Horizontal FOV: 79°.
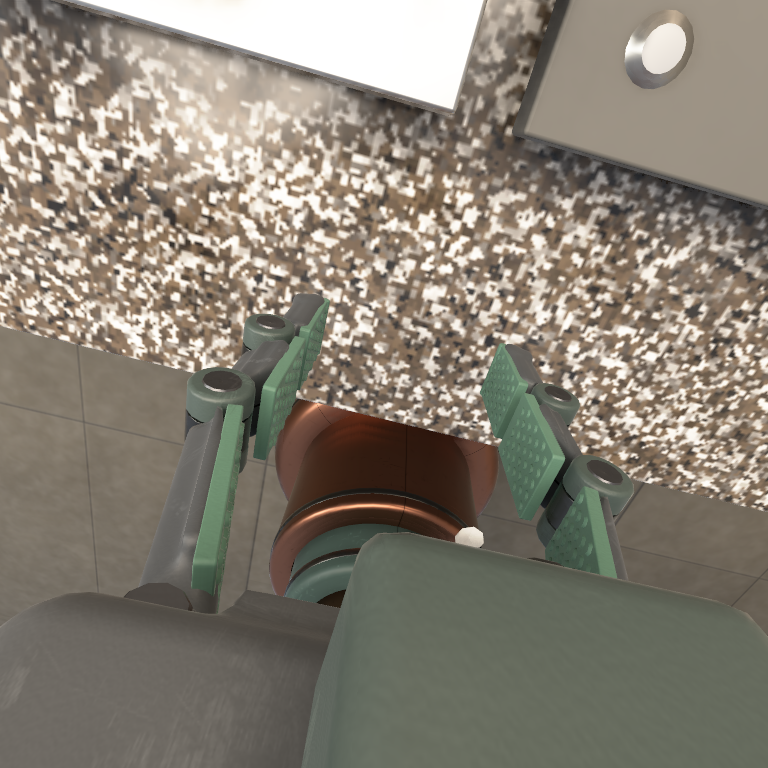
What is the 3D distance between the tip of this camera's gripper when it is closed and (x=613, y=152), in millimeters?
133

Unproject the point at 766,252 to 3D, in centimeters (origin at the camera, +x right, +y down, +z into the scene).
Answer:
(21.7, -7.5, 26.2)

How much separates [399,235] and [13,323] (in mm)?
265

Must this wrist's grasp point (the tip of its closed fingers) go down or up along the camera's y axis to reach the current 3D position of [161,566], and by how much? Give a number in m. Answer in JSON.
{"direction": "down", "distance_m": 0.035}

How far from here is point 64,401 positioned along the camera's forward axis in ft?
3.998

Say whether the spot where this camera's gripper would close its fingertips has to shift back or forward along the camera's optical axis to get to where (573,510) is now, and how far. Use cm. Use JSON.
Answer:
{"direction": "back", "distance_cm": 5.9}

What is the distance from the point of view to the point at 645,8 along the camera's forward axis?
17.5 centimetres

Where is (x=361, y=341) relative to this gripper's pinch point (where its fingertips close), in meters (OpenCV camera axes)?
(-0.024, -0.022, 0.130)

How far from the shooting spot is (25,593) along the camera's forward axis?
1624mm

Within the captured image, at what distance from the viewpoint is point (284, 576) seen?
797mm

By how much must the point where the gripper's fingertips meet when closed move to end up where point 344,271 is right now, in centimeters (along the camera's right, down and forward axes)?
(-3.3, -6.3, 10.8)

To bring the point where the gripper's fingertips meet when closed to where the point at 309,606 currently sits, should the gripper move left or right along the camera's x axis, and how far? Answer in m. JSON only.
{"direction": "left", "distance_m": 0.018}

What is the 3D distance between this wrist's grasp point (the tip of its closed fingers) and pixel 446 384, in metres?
0.146

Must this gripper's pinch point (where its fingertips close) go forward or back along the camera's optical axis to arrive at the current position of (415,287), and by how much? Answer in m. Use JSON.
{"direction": "forward", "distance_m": 0.111}

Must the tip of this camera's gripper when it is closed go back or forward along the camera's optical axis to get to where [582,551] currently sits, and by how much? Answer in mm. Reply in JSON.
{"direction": "back", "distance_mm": 71}

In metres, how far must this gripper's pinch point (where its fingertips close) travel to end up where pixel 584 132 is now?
0.129

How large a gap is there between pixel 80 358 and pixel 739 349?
4.290ft

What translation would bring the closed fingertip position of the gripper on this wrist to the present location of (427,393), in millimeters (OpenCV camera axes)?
(21, 12, 146)

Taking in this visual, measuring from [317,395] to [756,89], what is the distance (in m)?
0.271

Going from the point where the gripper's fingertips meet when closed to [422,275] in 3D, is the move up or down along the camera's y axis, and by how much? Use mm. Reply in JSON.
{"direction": "up", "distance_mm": 60}
